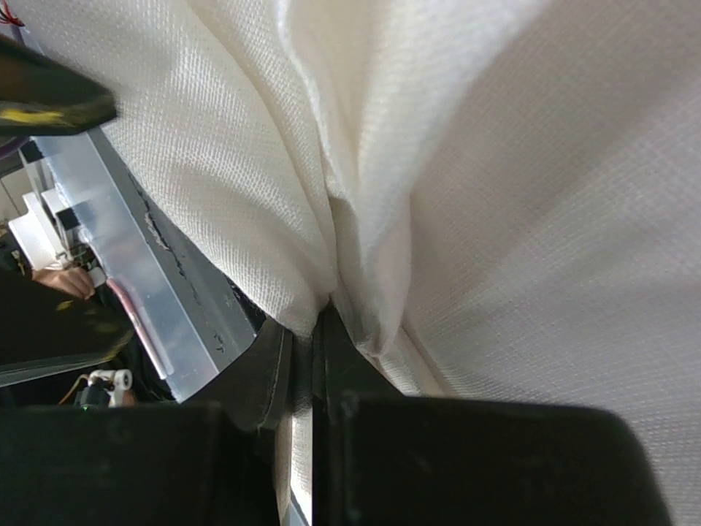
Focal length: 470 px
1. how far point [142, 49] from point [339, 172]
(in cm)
5.1 centimetres
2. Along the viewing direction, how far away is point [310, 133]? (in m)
0.114 metres
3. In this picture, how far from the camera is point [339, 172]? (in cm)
11.1 centimetres
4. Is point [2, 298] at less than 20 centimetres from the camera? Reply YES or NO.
YES
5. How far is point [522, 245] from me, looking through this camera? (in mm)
92 millimetres
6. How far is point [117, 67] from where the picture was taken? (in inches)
3.9 inches
